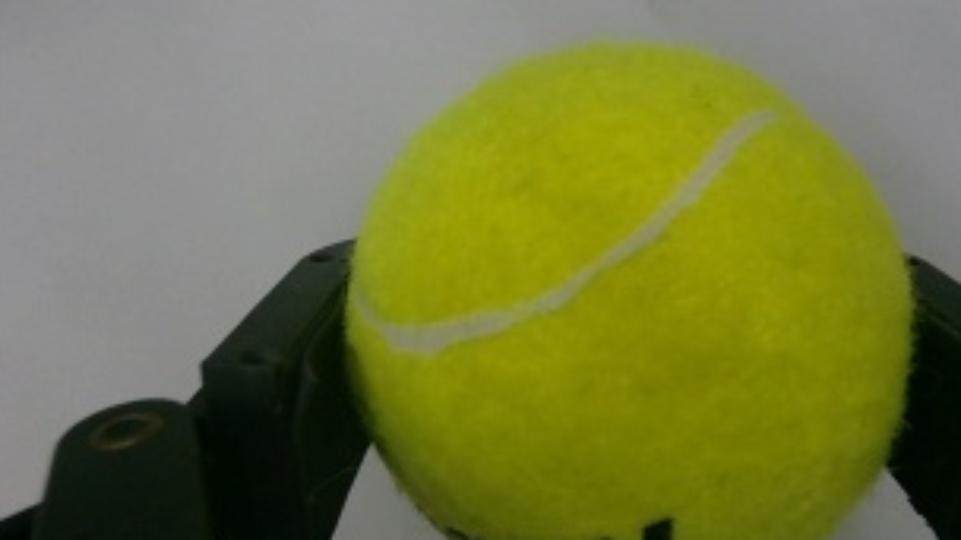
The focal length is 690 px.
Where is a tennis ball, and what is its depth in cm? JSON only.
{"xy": [630, 301], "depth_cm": 6.1}
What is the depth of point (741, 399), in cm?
6.1
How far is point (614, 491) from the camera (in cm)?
6.2
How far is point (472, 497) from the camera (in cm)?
6.6
